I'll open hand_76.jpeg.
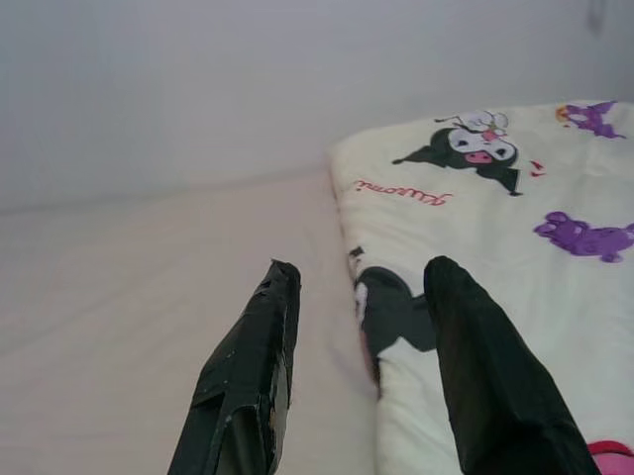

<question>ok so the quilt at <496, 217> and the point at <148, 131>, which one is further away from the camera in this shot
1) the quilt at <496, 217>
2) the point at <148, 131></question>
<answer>2</answer>
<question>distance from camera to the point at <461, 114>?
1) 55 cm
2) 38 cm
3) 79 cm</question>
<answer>3</answer>
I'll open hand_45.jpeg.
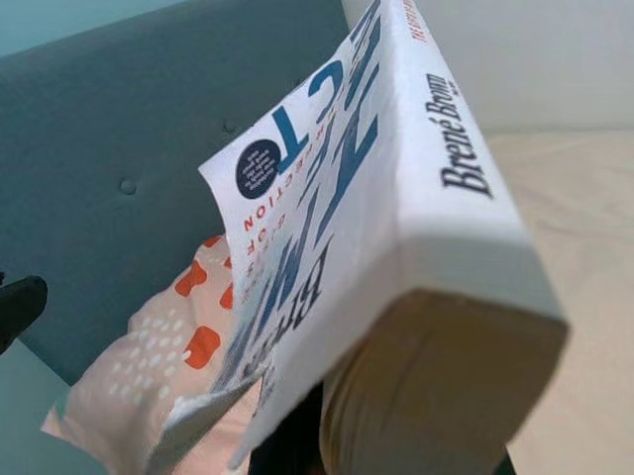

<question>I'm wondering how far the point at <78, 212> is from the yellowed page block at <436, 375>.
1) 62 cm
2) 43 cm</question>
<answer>1</answer>
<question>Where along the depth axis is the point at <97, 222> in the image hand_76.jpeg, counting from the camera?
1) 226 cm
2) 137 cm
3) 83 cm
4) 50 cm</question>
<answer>3</answer>
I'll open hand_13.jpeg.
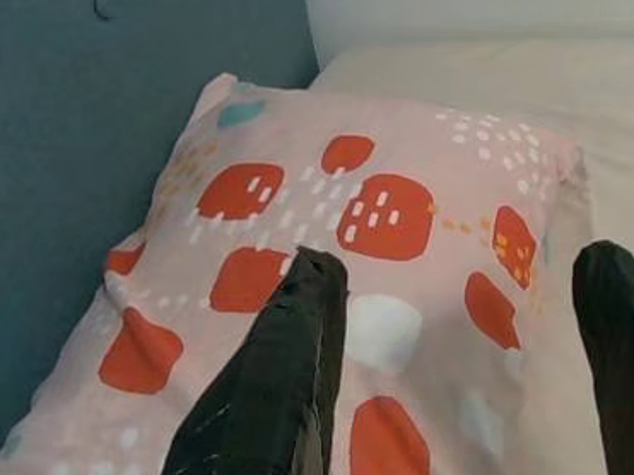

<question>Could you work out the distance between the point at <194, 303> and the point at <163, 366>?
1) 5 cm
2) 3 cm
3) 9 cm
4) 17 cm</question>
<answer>1</answer>
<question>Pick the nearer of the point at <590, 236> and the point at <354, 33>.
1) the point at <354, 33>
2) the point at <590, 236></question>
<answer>2</answer>
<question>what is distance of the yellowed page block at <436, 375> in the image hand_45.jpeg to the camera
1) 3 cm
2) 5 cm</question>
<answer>2</answer>
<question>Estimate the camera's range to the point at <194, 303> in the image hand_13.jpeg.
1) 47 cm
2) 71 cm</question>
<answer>1</answer>
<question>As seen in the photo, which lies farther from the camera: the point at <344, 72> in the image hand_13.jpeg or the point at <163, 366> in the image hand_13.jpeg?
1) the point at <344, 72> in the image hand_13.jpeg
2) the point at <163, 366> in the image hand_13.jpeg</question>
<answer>1</answer>
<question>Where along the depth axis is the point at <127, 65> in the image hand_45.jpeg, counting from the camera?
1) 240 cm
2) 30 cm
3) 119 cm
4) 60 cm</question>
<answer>4</answer>
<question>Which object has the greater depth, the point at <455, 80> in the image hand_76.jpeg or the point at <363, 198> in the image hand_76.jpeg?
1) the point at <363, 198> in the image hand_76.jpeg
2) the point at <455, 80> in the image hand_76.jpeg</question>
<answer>2</answer>
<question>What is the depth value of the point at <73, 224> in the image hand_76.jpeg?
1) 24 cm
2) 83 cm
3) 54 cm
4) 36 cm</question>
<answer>2</answer>
